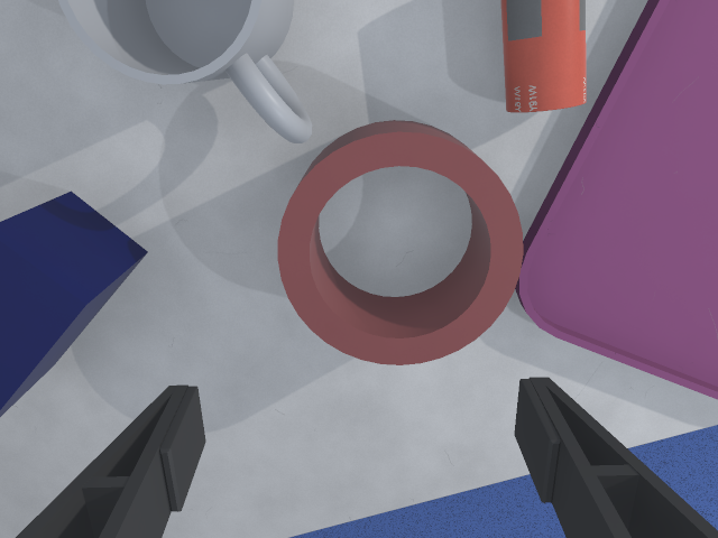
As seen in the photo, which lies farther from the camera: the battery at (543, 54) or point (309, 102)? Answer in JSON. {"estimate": "point (309, 102)"}
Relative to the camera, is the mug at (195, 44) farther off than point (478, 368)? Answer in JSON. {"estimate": false}
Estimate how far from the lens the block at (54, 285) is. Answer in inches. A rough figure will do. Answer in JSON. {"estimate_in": 9}
